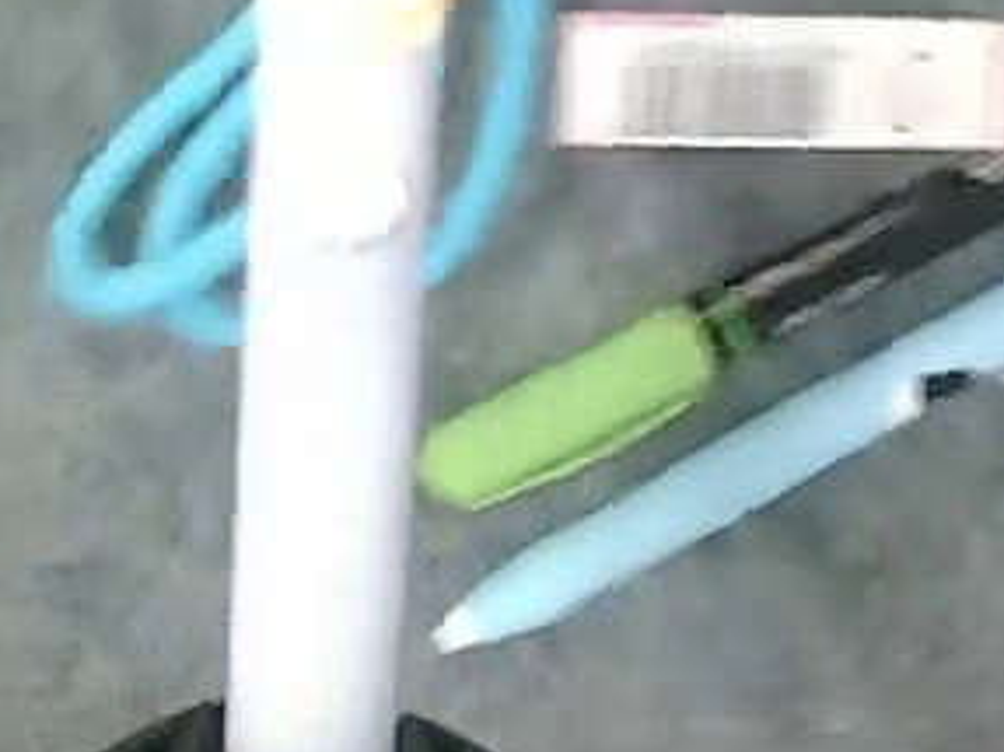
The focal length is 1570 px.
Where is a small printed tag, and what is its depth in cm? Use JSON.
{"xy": [792, 75], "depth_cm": 19.9}
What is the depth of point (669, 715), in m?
0.236
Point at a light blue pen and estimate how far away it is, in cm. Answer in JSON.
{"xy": [914, 376], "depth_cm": 21.7}
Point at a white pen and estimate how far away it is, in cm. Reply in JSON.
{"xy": [337, 201], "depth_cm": 10.8}
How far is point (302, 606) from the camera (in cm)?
11.9
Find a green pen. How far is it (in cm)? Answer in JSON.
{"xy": [844, 253], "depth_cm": 21.5}
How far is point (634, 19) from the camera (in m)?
0.197
